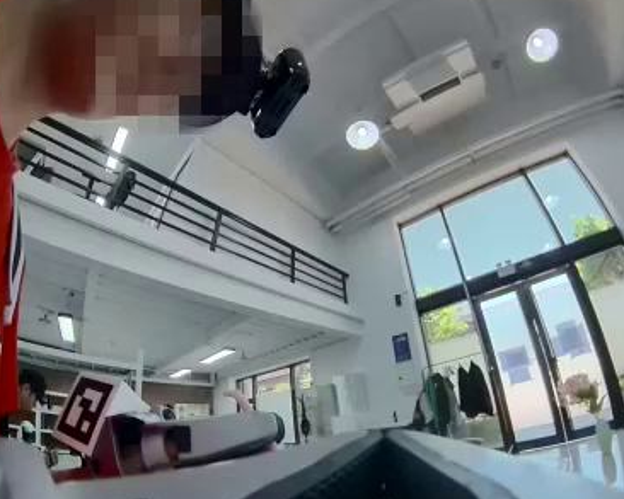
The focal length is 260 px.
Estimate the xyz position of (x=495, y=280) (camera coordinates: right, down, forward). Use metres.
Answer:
(2.749, 0.381, 3.213)

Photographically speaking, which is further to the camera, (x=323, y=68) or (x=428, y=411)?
(x=323, y=68)

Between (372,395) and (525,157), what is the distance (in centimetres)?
496.3

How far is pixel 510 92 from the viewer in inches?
144.41

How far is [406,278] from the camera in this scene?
13.760ft

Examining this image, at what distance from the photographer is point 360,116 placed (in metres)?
4.565

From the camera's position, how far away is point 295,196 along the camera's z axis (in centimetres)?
547.4

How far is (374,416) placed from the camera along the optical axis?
3.483m

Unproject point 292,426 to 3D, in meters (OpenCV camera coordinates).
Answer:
(-0.629, 3.776, 4.872)

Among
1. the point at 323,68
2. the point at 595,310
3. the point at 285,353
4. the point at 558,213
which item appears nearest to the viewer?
the point at 595,310

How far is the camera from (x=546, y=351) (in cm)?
229.4

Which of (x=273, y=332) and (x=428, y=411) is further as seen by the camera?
(x=273, y=332)

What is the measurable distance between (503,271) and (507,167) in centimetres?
198.2

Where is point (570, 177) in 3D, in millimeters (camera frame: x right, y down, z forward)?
(4180, -1499, 2965)

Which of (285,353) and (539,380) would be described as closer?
(539,380)

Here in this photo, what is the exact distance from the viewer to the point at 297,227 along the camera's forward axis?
5.048 m

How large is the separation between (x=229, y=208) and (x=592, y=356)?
571.0 centimetres

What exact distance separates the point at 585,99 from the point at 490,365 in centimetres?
478.4

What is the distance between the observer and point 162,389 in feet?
20.806

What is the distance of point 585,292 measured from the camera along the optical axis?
2182mm

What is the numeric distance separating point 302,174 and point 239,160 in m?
1.252

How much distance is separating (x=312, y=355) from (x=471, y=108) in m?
5.790

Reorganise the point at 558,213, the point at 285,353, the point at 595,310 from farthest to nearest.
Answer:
the point at 285,353 > the point at 558,213 > the point at 595,310
